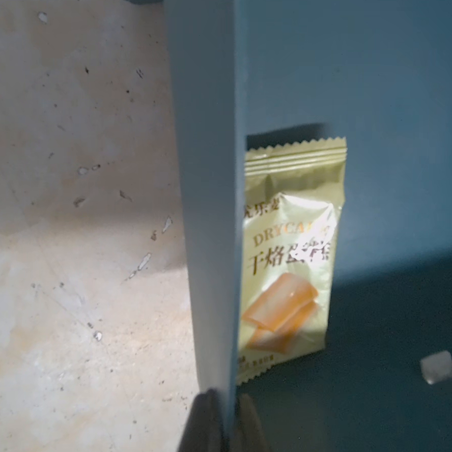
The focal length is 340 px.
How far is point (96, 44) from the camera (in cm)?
15.9
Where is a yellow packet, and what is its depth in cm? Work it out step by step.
Location: (294, 174)
Edge pixels: (288, 360), (296, 143)
Apparent size = √((296 − 288)² + (360 − 143)²) = 217 px
Real size ≈ 7.0 cm
Depth = focal length × real size ÷ apparent size = 340 × 7.0 ÷ 217 = 11.0 cm
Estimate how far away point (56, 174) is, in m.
0.162
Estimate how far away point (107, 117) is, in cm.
16.5
